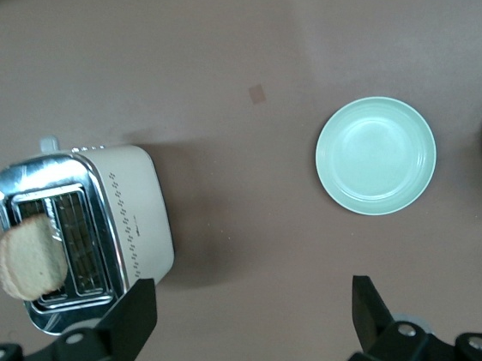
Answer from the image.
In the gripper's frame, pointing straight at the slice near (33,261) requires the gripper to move down.
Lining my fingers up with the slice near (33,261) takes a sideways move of 30.5 centimetres left.
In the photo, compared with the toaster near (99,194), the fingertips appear lower.
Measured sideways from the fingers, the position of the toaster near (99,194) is 22.1 centimetres left.
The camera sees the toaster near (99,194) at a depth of 43.0 centimetres.
